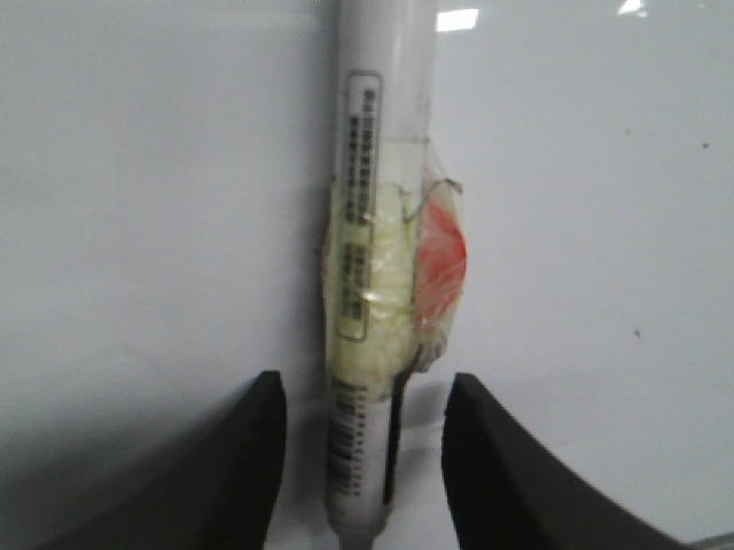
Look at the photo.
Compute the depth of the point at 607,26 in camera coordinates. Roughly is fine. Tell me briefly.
Estimated at 11 cm.
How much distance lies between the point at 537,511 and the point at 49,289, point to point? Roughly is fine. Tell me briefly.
Around 10 cm, point to point.
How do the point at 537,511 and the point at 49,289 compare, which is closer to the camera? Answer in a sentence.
The point at 537,511 is nearer the lens.
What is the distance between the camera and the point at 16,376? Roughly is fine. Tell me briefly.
12 cm, roughly.
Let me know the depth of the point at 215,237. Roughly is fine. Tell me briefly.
11 cm from the camera.
